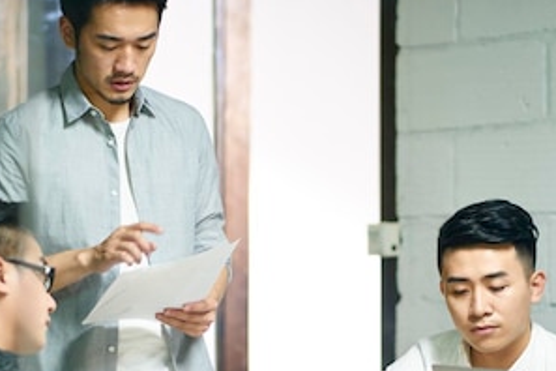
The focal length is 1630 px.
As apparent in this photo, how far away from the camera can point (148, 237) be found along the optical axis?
2.95m

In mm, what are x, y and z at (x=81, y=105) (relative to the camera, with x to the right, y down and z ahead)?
(-340, -138, 2829)

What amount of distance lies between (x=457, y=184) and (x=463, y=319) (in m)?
0.75

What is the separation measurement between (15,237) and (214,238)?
0.75m

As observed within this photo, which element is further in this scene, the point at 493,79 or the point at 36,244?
the point at 493,79

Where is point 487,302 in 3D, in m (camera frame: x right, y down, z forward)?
(0.37, 0.21, 2.89)

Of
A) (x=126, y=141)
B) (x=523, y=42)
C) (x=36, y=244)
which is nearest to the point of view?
(x=36, y=244)

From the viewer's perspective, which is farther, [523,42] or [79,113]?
[523,42]

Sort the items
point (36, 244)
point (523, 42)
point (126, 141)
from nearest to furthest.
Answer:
point (36, 244), point (126, 141), point (523, 42)

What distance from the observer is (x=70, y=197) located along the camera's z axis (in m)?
2.86

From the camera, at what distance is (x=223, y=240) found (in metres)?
3.06

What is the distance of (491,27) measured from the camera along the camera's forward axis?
3581 millimetres

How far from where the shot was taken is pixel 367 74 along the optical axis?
386 cm

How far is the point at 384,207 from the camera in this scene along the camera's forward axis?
148 inches

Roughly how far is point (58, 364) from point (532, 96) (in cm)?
138

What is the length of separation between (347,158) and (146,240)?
1311 millimetres

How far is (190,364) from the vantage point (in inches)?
117

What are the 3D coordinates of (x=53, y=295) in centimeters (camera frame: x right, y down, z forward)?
(-36, 18, 263)

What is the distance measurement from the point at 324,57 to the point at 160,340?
1.24 meters

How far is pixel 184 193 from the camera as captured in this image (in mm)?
3036

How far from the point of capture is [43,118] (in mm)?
2572

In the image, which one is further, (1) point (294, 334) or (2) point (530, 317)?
(1) point (294, 334)

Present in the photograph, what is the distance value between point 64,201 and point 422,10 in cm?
121
